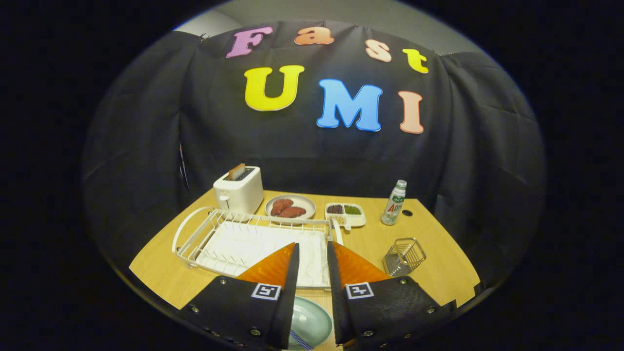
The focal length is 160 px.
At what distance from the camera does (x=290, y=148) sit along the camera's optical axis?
0.81 m

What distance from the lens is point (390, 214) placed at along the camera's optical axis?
0.55 metres

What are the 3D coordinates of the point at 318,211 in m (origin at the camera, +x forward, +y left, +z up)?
(0.655, -0.010, -0.142)

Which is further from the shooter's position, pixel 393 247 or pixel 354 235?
pixel 354 235

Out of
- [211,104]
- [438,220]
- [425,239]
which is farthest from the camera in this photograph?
[438,220]

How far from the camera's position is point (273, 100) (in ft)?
2.32

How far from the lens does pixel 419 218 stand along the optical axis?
0.62 meters

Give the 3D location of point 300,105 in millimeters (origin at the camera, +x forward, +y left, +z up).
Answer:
(727, 82, 445)

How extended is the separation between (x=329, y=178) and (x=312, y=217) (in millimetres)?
346

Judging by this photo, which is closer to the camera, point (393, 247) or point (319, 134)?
point (393, 247)

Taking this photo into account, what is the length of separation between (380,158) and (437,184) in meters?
0.50

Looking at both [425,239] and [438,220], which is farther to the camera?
[438,220]

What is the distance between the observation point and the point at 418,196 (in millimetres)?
962

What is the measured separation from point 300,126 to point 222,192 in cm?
52.7

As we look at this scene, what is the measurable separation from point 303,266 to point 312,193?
1.868ft

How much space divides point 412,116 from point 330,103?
1.674ft

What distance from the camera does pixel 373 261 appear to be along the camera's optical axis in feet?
1.29

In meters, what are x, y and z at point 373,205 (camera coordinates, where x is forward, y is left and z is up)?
(0.733, -0.279, -0.135)

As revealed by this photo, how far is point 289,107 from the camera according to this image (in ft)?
2.38

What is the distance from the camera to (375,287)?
0.06 metres

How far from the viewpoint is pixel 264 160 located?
81.5cm

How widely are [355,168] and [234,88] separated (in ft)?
2.83

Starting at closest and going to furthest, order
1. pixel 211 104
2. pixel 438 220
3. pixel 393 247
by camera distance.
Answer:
pixel 393 247 < pixel 211 104 < pixel 438 220
